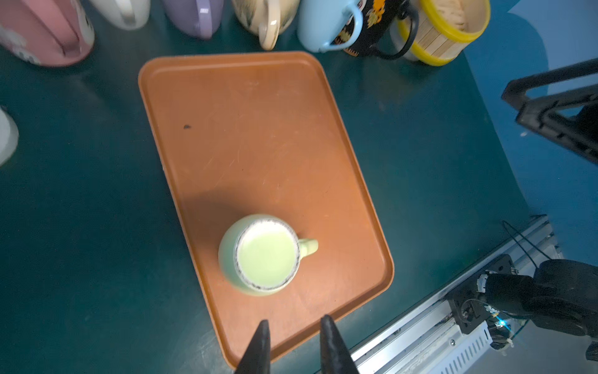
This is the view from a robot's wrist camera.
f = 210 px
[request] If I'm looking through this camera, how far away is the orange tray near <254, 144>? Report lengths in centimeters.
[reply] 30.1 centimeters
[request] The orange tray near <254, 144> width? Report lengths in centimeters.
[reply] 27.5 centimeters
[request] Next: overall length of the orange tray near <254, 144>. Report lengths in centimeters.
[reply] 38.7 centimeters
